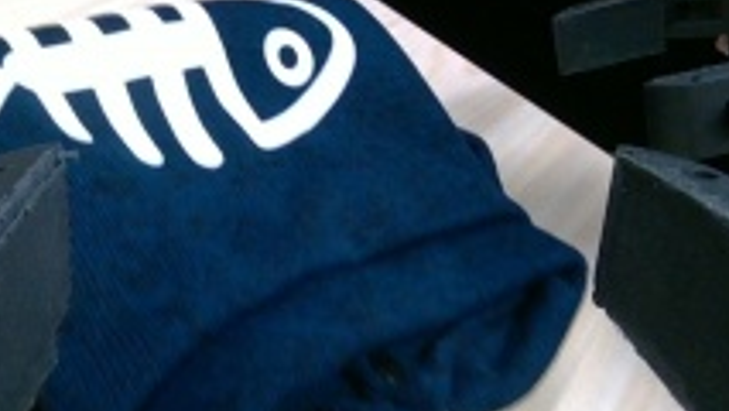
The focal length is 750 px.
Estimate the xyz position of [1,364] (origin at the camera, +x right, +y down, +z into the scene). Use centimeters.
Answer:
(-3.7, 1.6, 7.4)

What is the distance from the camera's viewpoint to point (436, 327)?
215 mm

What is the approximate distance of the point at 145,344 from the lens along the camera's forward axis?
15.3 centimetres

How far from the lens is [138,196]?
0.591 feet

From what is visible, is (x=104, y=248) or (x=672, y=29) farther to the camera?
(x=672, y=29)

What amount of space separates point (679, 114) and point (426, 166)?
78mm

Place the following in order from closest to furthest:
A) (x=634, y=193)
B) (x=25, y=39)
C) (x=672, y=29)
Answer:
(x=634, y=193) < (x=25, y=39) < (x=672, y=29)

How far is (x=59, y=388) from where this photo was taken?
0.145 meters

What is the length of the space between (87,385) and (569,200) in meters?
0.255

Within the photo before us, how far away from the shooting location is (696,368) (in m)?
0.088

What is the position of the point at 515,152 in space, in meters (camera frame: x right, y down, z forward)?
(0.070, -0.026, 0.362)

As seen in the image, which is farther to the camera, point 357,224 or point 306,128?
point 306,128

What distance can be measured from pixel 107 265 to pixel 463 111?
245 mm

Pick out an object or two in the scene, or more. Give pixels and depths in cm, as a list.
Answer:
- cloth (231, 248): 18.7 cm

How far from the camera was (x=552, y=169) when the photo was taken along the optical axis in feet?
1.199

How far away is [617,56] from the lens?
0.297 m

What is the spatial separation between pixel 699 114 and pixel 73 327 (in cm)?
16.7

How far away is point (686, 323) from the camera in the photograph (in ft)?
0.291
